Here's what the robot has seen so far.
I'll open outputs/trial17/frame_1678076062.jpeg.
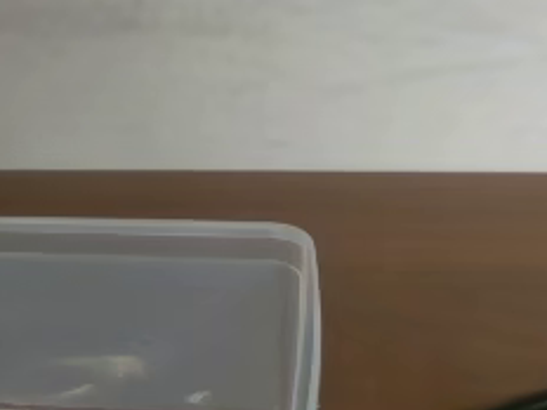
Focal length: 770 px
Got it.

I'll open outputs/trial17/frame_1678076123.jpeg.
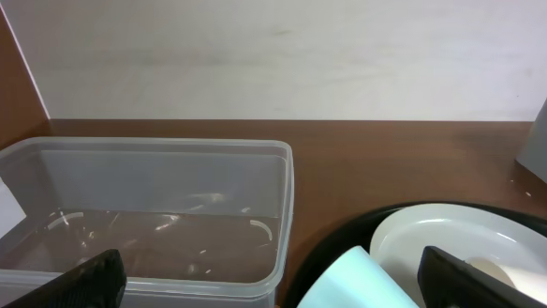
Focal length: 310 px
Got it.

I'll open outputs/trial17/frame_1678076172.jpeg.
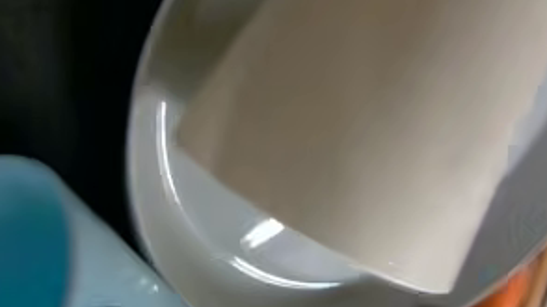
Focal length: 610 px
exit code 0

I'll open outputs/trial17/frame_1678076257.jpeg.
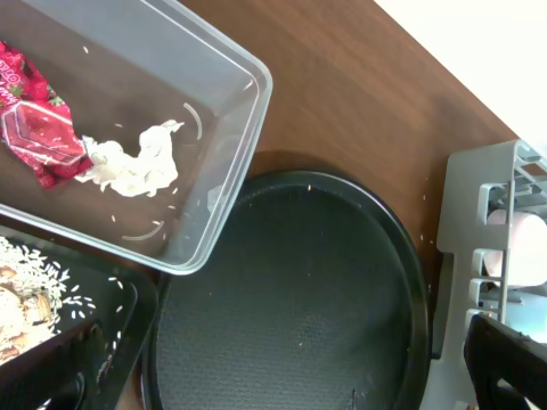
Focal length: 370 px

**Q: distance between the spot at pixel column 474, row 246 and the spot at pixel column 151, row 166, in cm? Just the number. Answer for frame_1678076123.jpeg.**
36.1

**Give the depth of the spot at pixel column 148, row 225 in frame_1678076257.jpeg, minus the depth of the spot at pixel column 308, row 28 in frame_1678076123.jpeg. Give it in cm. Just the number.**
-20.1

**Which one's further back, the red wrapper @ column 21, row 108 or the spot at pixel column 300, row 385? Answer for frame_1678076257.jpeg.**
spot at pixel column 300, row 385

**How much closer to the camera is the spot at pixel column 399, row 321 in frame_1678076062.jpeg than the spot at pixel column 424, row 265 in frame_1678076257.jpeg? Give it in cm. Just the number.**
8.1

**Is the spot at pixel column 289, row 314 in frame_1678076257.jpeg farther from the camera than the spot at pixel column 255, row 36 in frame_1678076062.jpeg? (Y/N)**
N

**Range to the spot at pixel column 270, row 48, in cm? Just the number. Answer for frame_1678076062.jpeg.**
59.2

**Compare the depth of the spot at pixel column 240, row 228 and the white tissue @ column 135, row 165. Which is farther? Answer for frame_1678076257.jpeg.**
spot at pixel column 240, row 228

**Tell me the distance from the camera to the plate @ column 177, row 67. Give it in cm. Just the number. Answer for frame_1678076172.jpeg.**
16.1

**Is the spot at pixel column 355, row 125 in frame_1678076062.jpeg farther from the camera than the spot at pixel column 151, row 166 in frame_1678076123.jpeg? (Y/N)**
Y

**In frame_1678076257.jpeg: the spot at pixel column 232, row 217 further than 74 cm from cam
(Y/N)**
N

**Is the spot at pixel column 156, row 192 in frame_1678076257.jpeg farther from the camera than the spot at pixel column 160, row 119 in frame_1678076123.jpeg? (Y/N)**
N

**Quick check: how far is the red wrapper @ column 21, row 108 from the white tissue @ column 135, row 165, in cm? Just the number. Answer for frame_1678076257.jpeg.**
9.2

